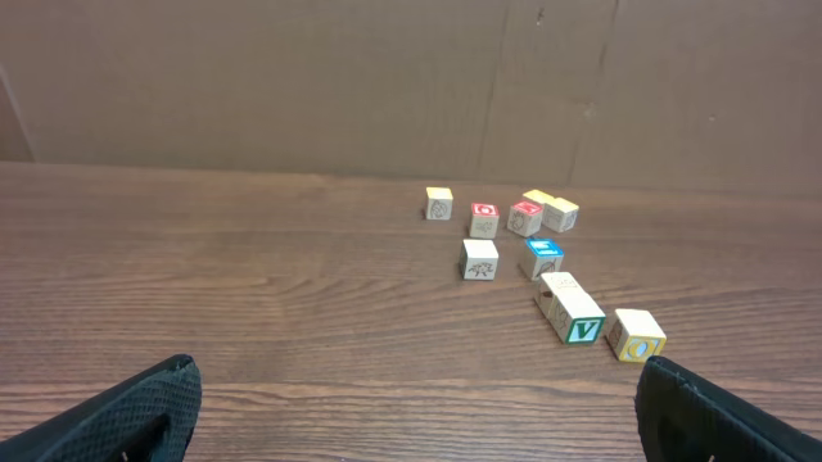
**Can you confirm whether the blue-faced cube seen at <541, 258> is wider than 81 millimetres?
[a] Yes [b] No**
b

**with the pale block seen at <635, 335> as reference, is the blue-faced cube seen at <541, 258> up or down in the image
[a] down [b] up**
b

**Holding the camera still, in which sideways direction must the blue-faced cube seen at <541, 258> be moved to be centred in the image?
[a] left [b] right**
a

